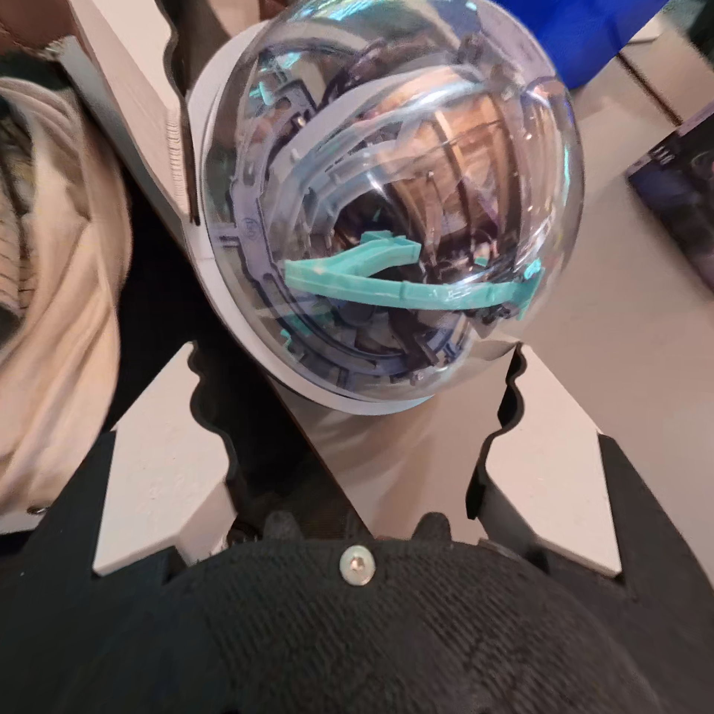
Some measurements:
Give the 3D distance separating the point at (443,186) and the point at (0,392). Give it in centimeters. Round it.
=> around 29 centimeters
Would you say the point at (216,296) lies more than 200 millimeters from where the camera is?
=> no
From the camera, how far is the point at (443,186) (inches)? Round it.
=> around 3 inches
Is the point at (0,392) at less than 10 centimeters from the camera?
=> no
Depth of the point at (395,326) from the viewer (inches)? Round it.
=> around 4 inches
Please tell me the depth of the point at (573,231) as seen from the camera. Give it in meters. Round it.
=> around 0.11 meters
